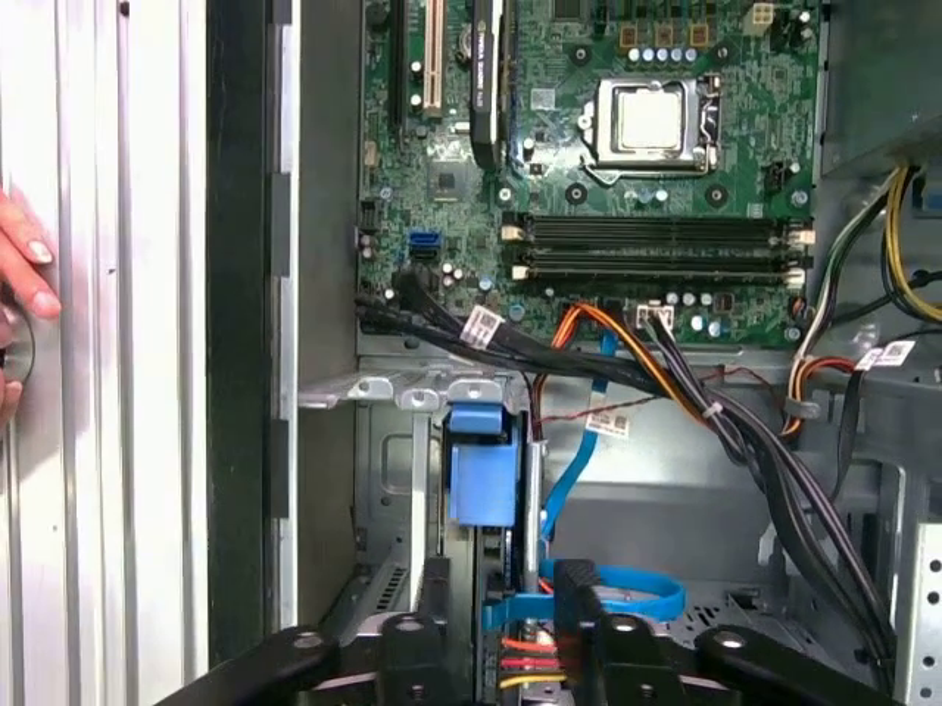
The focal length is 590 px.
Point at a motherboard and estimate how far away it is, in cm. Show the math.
Position in the image: (607, 153)
Opposite edges: (363, 160), (813, 174)
Size in the image = sqrt((813 - 363)^2 + (174 - 160)^2) = 450 px
True size: about 24.5 cm
Distance from the camera = focal length * true size / size in the image = 590 * 24.5 / 450 = 32.1 cm
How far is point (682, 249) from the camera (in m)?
0.31
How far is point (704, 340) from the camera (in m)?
0.32
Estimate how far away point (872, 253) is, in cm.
31.5
